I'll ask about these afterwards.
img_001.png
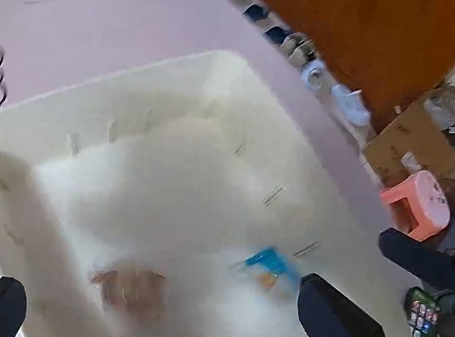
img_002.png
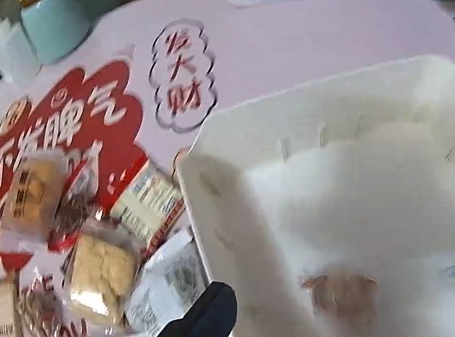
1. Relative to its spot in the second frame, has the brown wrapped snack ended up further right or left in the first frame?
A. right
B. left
B.
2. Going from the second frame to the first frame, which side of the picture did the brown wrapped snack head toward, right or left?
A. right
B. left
B.
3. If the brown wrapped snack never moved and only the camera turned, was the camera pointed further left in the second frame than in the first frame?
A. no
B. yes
B.
